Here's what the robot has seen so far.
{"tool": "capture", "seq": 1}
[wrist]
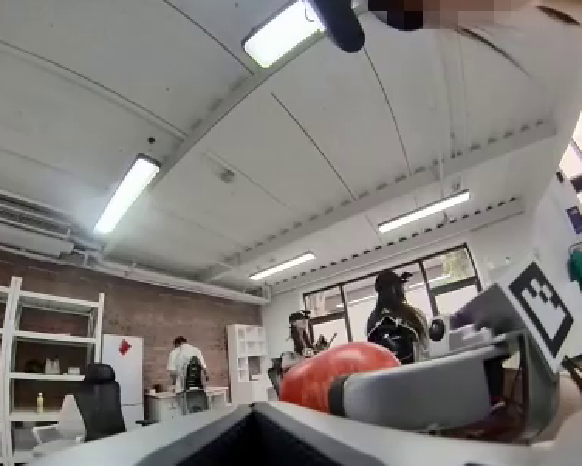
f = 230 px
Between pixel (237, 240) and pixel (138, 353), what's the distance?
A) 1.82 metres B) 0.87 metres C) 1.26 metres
A
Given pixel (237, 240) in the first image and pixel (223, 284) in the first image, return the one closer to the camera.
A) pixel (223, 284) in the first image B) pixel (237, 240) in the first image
B
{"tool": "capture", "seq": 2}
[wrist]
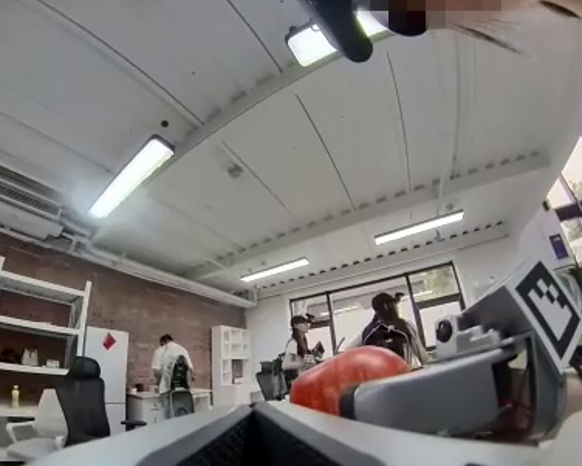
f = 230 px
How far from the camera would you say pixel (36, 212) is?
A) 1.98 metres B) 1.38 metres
B
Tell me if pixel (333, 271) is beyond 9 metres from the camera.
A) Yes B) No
B
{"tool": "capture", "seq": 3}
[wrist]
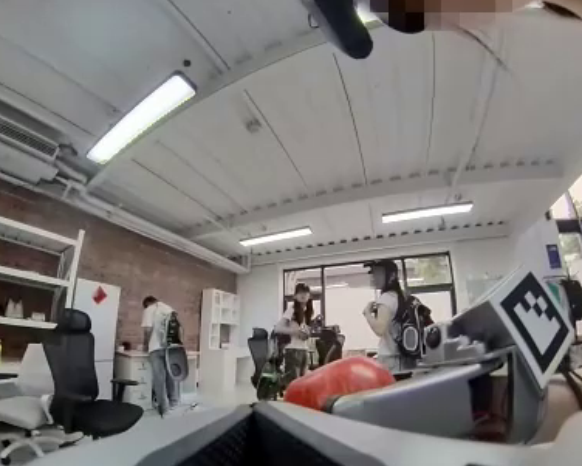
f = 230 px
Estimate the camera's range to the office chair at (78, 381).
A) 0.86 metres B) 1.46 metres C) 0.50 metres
A
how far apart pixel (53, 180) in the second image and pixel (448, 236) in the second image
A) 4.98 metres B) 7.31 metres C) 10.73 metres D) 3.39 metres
A
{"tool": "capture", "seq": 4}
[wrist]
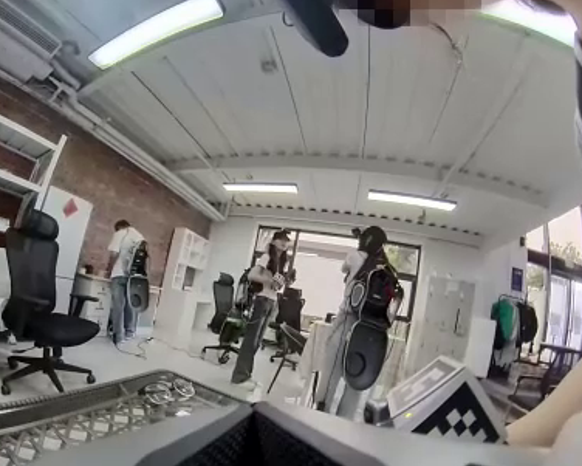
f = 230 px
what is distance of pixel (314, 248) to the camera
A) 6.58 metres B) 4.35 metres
B
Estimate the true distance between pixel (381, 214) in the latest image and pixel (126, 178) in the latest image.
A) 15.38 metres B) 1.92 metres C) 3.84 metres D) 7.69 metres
C
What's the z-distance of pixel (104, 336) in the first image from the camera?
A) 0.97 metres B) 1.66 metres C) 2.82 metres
B
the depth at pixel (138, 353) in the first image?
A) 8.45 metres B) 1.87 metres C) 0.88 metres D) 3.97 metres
B
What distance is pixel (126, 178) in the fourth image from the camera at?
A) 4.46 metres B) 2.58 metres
B
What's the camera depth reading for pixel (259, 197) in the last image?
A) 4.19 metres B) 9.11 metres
A
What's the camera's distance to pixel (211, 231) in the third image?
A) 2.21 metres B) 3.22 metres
B
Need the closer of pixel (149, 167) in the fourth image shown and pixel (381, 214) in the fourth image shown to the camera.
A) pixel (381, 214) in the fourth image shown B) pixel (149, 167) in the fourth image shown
B
